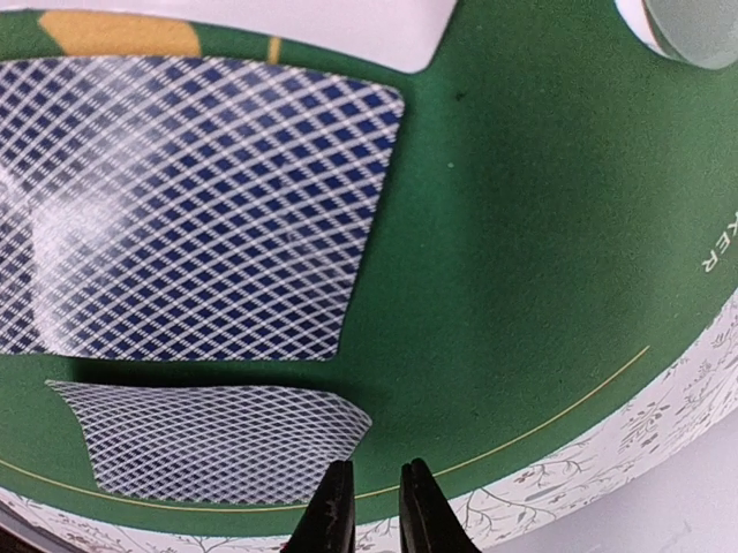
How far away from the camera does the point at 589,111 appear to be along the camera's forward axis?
6.8 cm

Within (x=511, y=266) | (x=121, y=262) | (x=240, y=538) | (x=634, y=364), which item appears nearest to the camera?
(x=121, y=262)

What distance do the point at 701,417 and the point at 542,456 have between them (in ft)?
0.722

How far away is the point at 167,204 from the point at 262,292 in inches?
1.01

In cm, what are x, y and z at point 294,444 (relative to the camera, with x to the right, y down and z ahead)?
(-2.1, 4.7, 10.0)

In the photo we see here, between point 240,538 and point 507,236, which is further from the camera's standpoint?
point 240,538

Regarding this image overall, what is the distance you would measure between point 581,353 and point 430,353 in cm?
5.8

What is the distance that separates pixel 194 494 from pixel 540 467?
0.164m

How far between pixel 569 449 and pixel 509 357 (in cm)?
11.1

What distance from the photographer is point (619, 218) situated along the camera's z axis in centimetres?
8.6

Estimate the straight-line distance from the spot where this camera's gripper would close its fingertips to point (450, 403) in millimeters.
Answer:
33

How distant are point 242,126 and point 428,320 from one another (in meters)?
0.059

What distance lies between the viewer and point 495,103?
64 millimetres

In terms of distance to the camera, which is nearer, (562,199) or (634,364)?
(562,199)

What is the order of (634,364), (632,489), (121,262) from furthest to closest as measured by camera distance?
(632,489) > (634,364) > (121,262)

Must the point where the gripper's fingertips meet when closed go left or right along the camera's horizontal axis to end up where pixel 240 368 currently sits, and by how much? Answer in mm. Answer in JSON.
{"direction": "left", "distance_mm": 32}

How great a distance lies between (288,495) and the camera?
10.8 cm

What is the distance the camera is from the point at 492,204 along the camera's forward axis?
7.6cm

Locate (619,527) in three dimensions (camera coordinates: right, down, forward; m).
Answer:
(0.256, 0.260, 0.290)

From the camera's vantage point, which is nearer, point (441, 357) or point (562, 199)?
point (562, 199)

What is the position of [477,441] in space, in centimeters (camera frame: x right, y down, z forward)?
(4.0, 6.2, 13.4)

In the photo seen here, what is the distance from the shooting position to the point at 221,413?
3.59 inches

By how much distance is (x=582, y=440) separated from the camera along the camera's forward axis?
170 mm

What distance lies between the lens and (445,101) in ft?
0.206

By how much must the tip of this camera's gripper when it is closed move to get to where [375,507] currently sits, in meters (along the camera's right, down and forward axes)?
(0.000, 0.049, 0.058)

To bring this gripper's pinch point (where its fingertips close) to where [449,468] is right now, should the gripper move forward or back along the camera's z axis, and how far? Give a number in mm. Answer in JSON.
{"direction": "forward", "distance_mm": 49}

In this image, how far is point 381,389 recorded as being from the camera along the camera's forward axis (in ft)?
0.336
